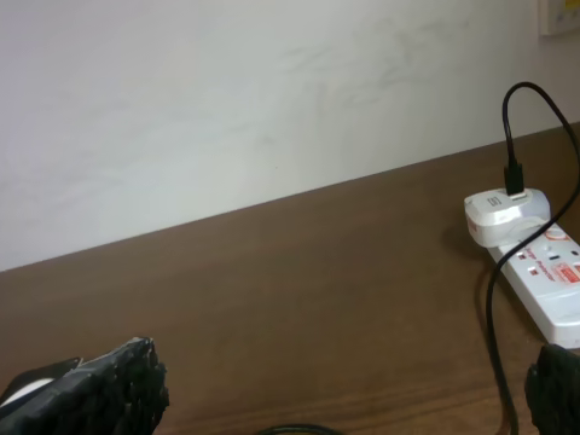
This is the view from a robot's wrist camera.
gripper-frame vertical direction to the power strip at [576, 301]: down
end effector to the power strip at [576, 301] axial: 16 cm
